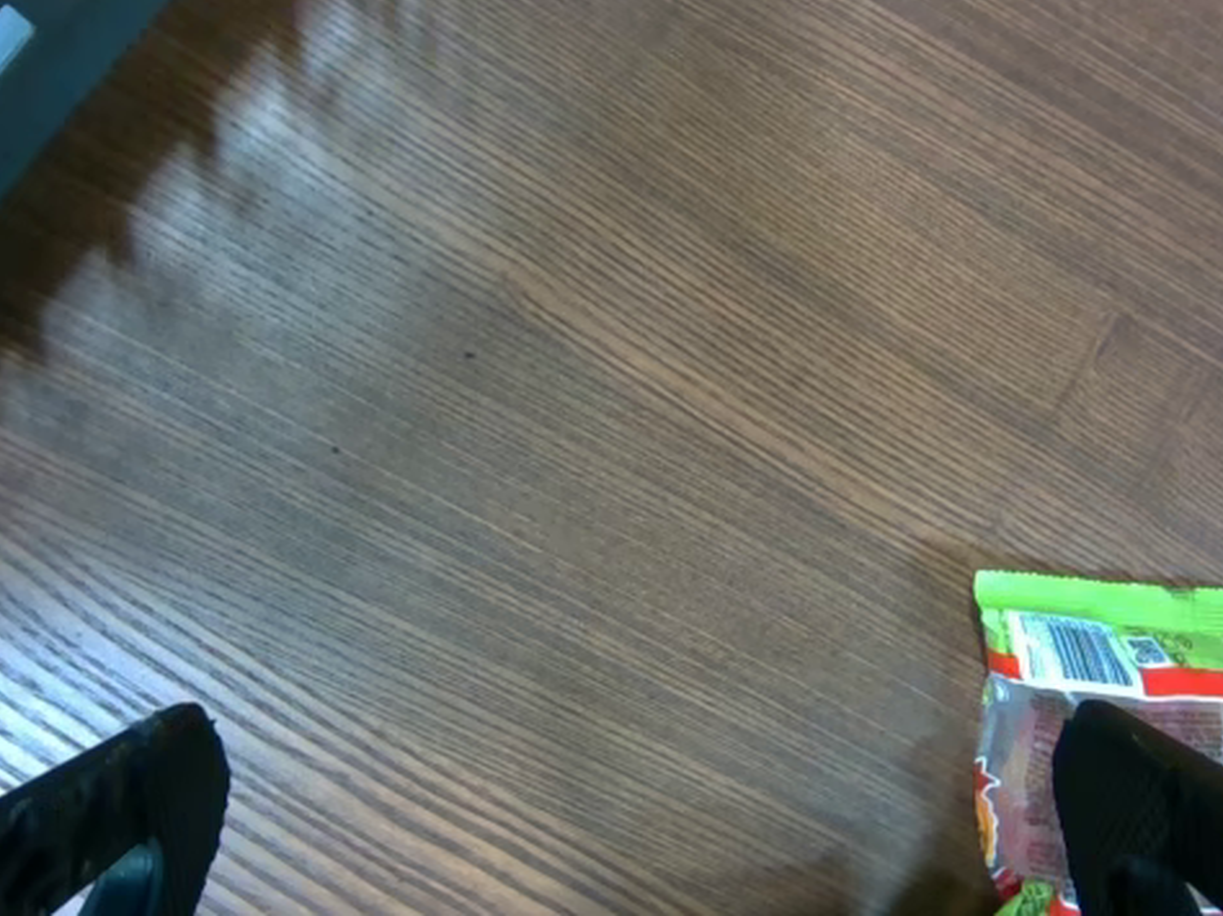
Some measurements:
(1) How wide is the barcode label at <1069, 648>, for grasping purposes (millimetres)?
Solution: Around 21mm
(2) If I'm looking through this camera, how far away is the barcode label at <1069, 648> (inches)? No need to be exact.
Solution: Around 10in
